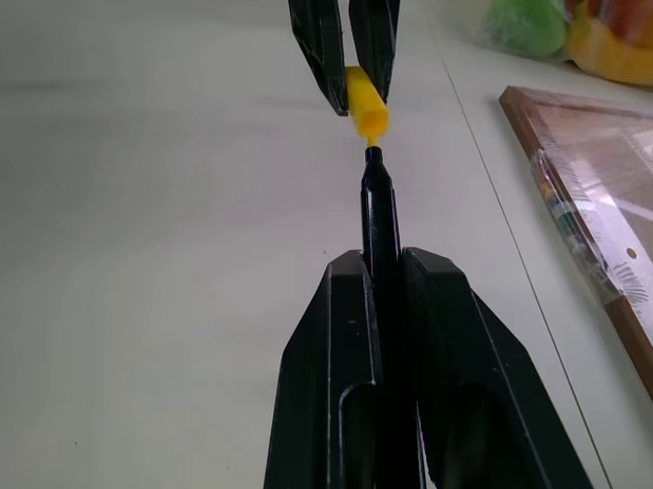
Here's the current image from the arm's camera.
Need to know if the cap at <367, 103> is further from the camera than the marker at <378, 208>. Return a boolean.
Answer: true
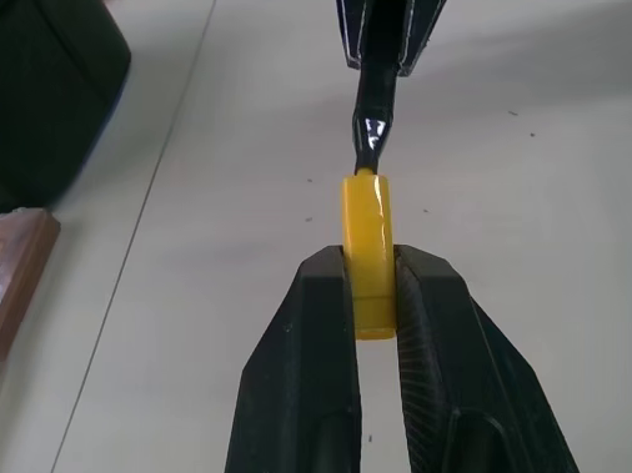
Need to know if the surface at <209, 137> is further from the camera than the surface at <406, 376>. Return a boolean.
Answer: true
